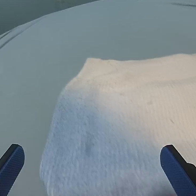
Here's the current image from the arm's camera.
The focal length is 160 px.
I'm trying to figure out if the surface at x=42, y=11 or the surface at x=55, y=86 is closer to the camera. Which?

surface at x=55, y=86

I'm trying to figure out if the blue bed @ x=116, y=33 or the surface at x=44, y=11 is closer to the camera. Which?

blue bed @ x=116, y=33

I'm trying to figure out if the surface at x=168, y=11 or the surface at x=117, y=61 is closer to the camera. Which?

surface at x=117, y=61

